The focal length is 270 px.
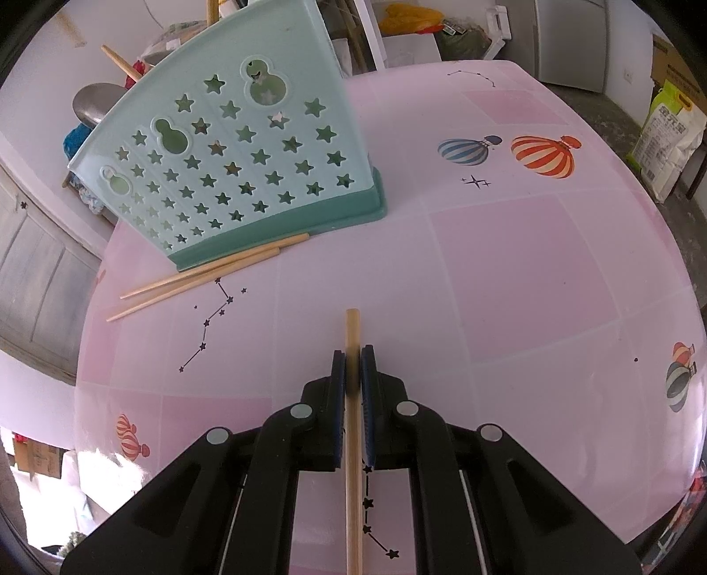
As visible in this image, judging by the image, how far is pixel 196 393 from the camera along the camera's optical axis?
0.149 metres

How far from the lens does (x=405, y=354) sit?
12.7cm

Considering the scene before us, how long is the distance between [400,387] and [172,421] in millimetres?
158

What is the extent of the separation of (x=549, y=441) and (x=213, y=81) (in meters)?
0.223

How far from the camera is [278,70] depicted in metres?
0.085

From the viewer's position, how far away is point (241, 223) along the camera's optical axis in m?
0.169

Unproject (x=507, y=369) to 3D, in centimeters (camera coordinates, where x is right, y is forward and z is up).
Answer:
(7.4, 10.8, -3.6)

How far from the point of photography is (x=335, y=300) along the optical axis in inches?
6.01

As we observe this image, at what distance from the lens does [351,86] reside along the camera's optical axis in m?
0.311

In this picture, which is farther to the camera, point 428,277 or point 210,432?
point 428,277

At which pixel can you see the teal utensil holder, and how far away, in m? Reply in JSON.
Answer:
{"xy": [230, 164], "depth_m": 0.128}

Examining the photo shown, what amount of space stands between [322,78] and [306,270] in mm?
112

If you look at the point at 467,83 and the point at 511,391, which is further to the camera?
the point at 467,83

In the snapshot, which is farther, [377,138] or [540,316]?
[377,138]

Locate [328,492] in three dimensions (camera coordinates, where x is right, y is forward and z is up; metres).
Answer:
(-0.010, 0.103, -0.095)

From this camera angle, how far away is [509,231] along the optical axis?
141mm

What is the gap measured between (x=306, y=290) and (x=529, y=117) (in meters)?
0.277

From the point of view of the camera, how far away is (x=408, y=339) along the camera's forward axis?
0.130 m
